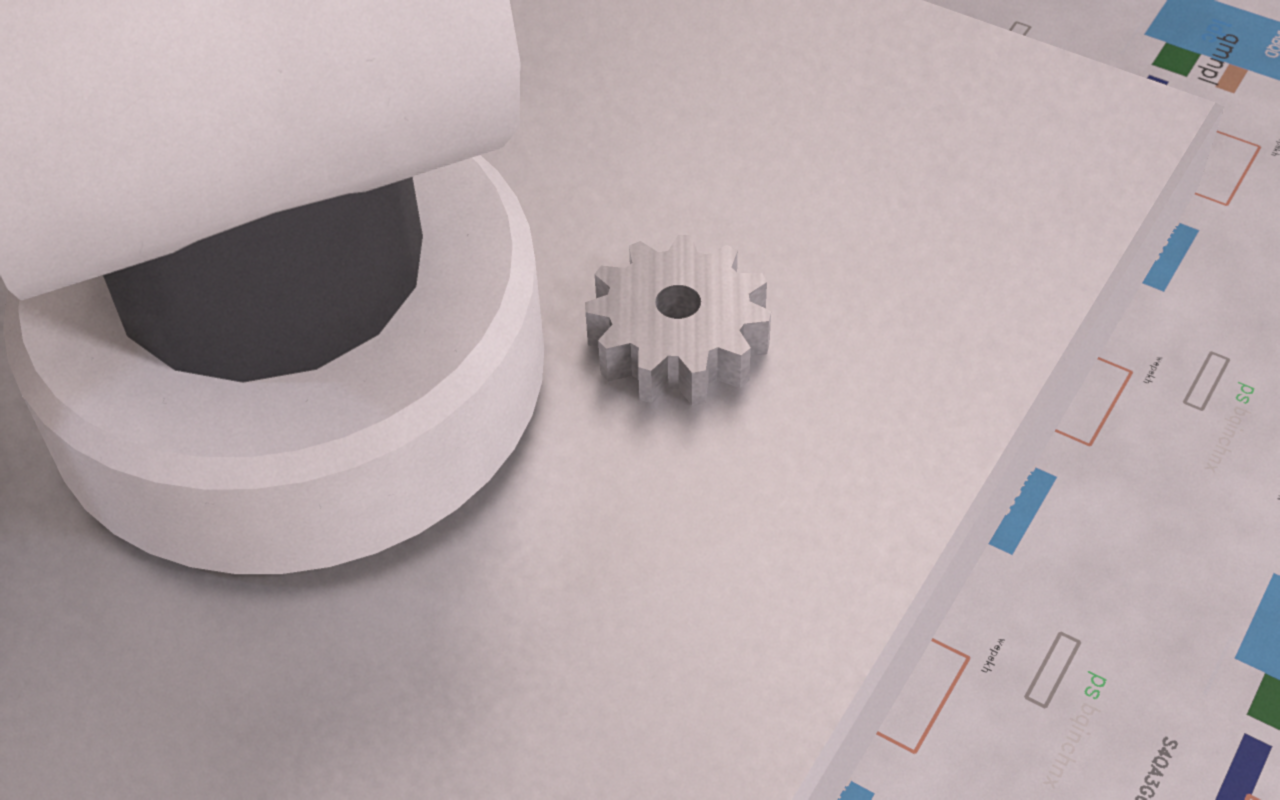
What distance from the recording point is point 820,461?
335 millimetres

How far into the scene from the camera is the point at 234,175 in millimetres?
257

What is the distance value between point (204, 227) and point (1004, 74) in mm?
216

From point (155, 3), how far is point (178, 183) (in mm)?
28

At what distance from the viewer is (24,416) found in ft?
1.138

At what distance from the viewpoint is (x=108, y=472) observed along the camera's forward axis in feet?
0.988

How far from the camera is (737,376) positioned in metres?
0.345

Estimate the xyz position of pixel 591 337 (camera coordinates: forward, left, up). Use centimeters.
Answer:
(35.3, 1.0, 1.3)

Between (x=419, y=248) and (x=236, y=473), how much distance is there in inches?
2.27

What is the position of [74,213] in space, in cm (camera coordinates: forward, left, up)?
(24.9, 8.3, 2.7)

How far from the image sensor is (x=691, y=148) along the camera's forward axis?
393mm

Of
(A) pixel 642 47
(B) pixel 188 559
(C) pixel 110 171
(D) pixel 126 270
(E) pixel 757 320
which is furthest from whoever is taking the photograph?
(A) pixel 642 47

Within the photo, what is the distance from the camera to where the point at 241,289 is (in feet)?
0.943

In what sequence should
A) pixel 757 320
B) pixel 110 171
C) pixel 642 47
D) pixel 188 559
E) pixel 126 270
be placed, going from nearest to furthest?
pixel 110 171 → pixel 126 270 → pixel 188 559 → pixel 757 320 → pixel 642 47

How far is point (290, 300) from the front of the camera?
0.292 m

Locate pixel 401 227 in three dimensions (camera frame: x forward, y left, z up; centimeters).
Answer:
(30.6, 4.3, 3.1)

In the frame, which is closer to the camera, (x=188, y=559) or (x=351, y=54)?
(x=351, y=54)

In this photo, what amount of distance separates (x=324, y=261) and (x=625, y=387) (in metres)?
0.080

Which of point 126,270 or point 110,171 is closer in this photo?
point 110,171

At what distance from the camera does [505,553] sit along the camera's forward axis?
1.059 feet

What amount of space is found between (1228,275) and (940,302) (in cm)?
95.3

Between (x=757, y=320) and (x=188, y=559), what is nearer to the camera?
(x=188, y=559)

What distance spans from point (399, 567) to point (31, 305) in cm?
8.5
